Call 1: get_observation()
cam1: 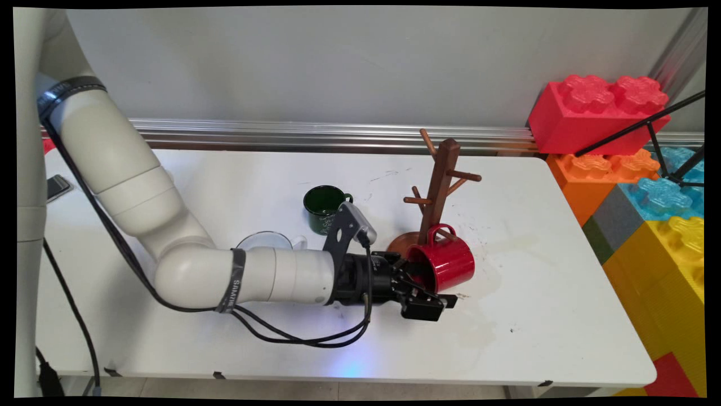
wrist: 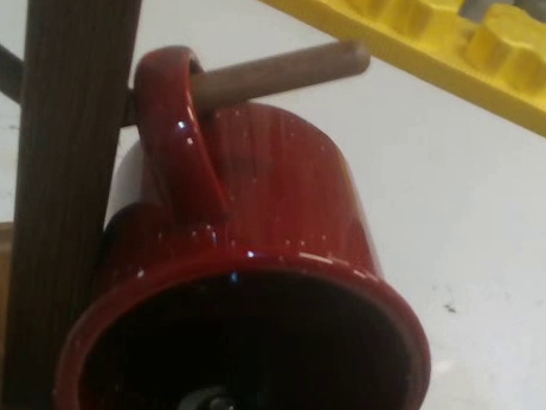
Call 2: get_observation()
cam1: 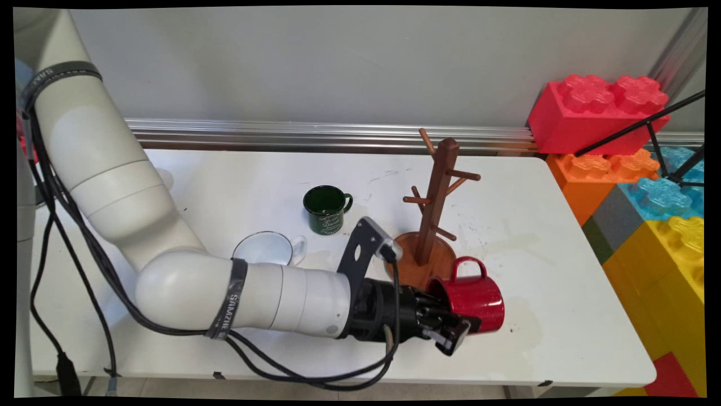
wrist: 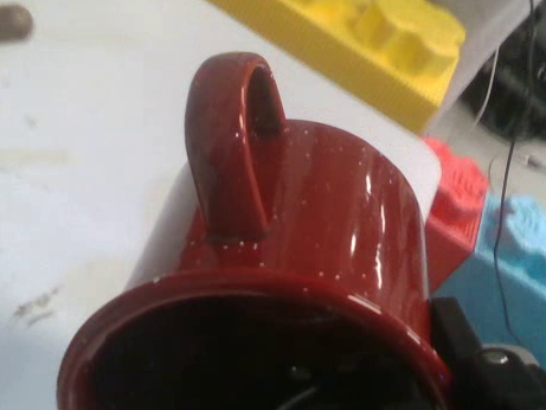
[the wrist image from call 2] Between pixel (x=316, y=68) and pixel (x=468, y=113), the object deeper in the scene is pixel (x=468, y=113).
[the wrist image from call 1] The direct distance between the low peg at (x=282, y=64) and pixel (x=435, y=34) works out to 28.0 inches.
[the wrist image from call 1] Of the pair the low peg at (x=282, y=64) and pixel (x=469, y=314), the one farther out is pixel (x=469, y=314).
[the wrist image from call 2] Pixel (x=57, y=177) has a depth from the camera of 14.7 inches.
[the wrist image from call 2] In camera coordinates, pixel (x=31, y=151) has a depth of 14.9 inches.
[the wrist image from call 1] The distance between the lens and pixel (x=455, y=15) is 33.3 inches.
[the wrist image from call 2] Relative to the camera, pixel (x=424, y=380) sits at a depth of 5.5 inches.
